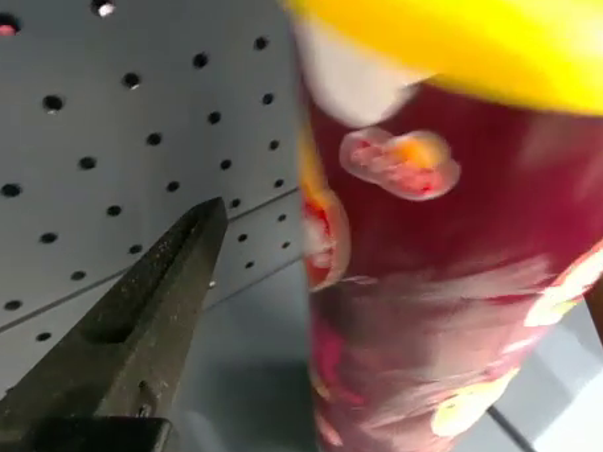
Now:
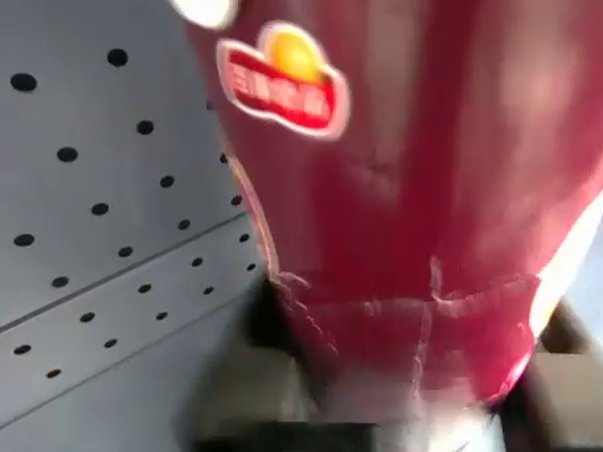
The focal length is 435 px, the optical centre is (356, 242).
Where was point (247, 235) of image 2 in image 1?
[286, 216]
